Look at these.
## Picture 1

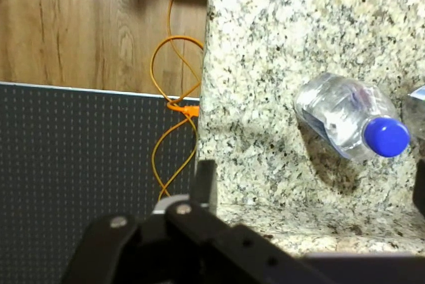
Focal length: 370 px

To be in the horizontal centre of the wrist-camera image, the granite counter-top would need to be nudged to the left.
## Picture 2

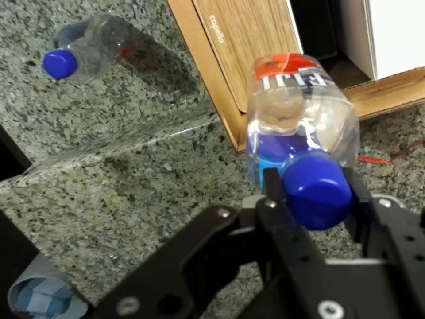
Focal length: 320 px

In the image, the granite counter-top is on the left.
